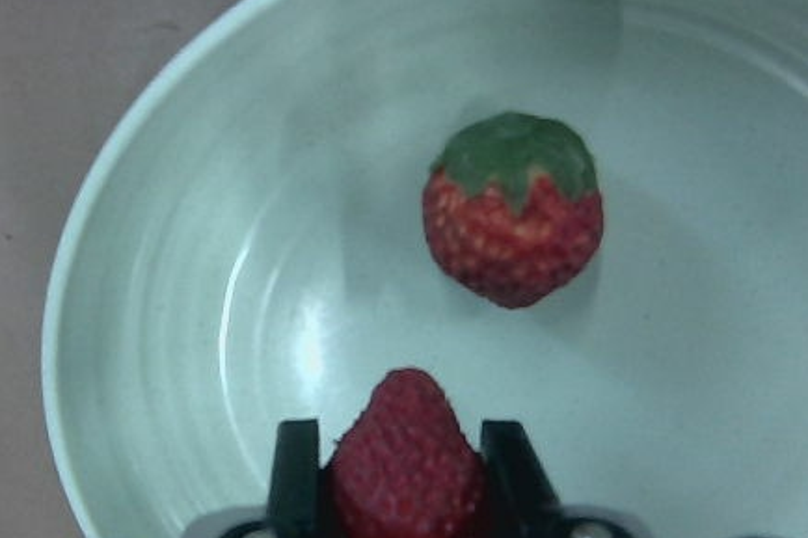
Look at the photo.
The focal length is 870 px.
### The plate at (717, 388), left of the hand or right of it? Tell me briefly.
Hmm, right.

